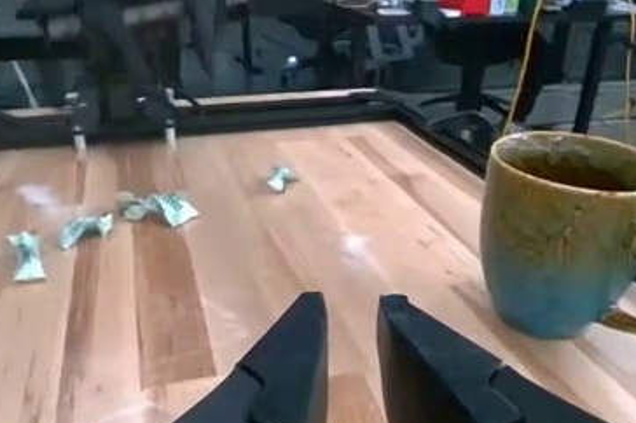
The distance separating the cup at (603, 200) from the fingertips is 23.7 centimetres.
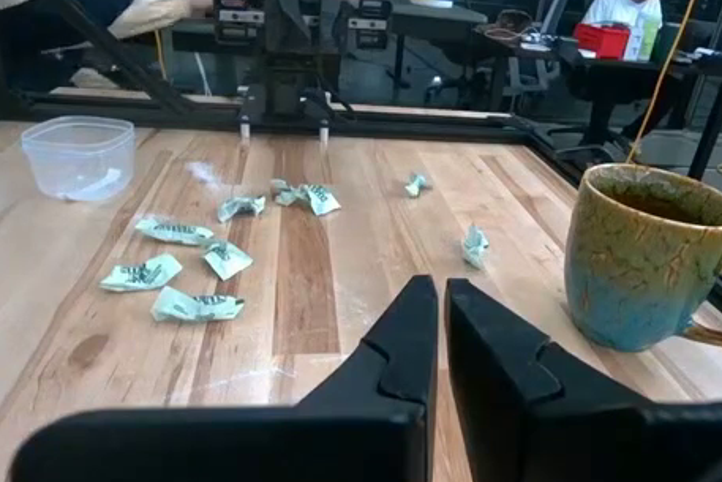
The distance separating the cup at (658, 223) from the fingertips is 23.7 centimetres.
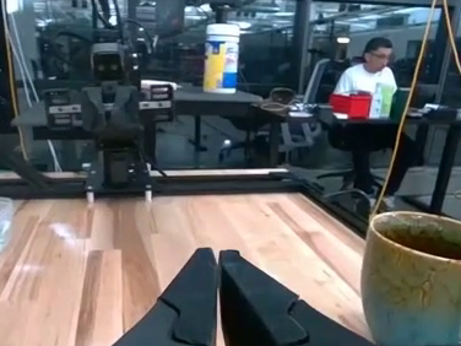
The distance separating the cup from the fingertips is 28.1 centimetres.
